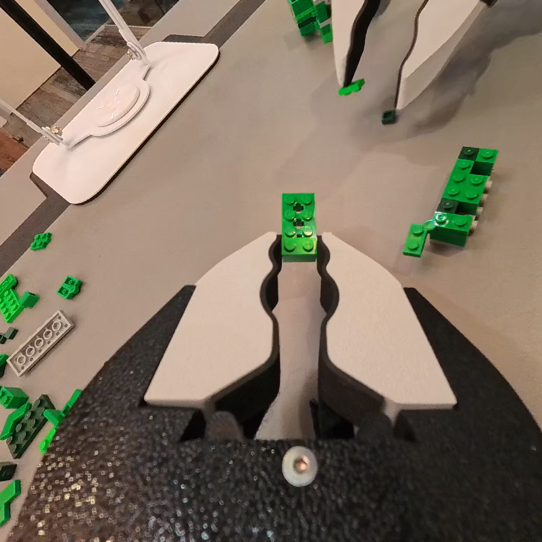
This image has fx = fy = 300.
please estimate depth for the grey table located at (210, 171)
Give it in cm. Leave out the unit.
24.2
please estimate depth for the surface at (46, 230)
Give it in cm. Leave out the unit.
31.0
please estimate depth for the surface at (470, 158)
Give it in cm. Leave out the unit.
13.5
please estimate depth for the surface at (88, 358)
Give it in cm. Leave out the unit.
21.3
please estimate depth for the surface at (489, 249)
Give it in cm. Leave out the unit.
13.1
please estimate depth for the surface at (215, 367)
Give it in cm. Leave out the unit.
7.2
